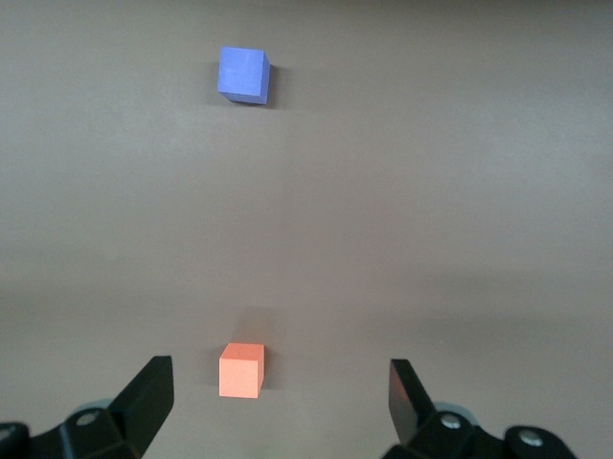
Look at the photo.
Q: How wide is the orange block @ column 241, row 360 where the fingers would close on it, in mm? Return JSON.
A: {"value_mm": 68}
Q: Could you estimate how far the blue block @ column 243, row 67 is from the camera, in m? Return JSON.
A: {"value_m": 0.509}
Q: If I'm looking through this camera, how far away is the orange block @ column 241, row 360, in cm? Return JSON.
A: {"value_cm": 56.8}
